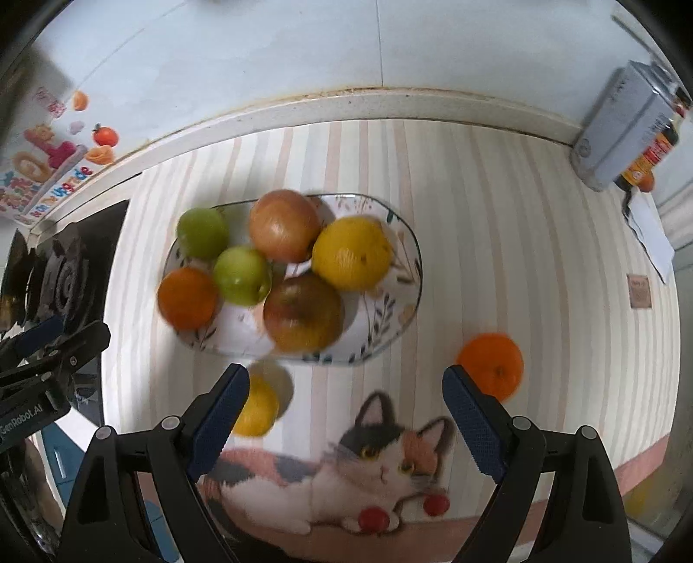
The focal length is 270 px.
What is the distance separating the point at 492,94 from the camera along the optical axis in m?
0.230

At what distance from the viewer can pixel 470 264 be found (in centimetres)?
24.5

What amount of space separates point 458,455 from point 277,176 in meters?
0.366

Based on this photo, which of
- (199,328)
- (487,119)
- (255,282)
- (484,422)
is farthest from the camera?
(487,119)

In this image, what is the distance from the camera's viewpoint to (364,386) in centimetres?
23.6

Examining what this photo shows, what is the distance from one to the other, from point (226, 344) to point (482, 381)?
23.0 cm

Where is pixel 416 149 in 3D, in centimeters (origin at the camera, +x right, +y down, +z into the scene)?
(8.6, -17.4, 27.8)

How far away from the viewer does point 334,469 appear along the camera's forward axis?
22.2 cm

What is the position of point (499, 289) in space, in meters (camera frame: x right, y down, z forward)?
(0.154, -0.005, 0.235)

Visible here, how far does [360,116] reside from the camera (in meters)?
0.295

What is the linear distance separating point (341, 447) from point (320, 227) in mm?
202

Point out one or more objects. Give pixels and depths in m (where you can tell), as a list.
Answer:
- grey tin (619, 130)
- loose orange (492, 364): 0.182 m
- striped mat (497, 242): 0.245 m
- leaf-patterned plate (389, 320): 0.227 m
- orange label (653, 156)
- yellow fruit (260, 407): 0.200 m

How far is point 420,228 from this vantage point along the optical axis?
10.17 inches

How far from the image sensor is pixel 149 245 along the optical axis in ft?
1.011

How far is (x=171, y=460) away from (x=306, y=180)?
0.296 m

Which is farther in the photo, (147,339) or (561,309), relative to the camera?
(147,339)

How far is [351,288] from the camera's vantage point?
8.24 inches

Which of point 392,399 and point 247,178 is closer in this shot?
point 392,399
